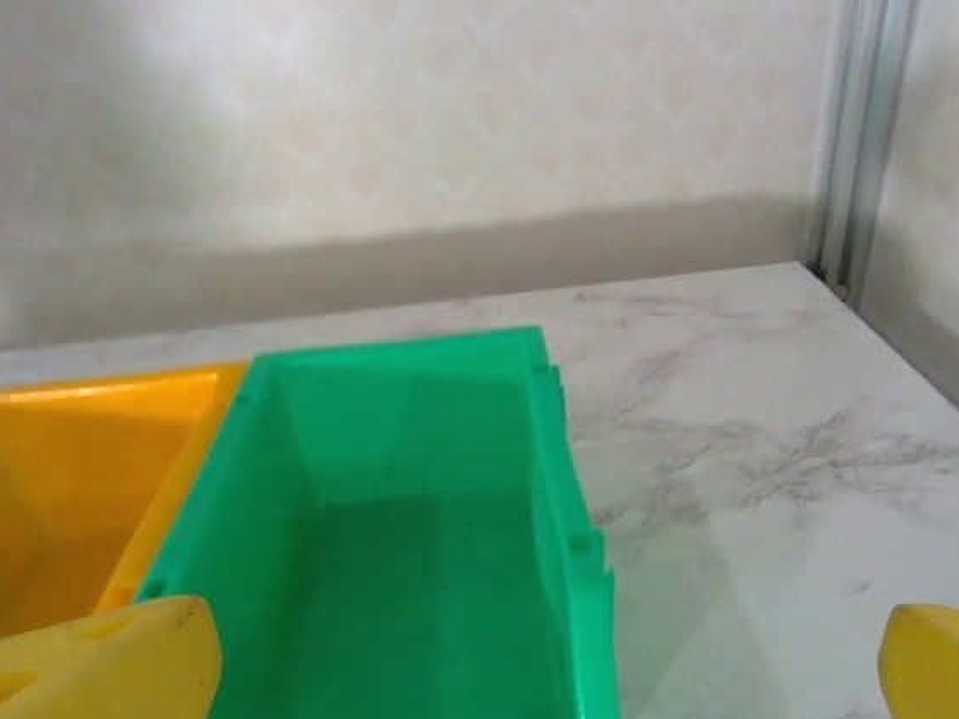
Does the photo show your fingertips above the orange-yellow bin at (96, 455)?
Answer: no
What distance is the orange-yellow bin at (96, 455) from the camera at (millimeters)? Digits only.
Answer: 282
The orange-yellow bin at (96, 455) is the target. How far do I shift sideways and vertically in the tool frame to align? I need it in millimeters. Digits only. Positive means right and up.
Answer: [-191, -76]
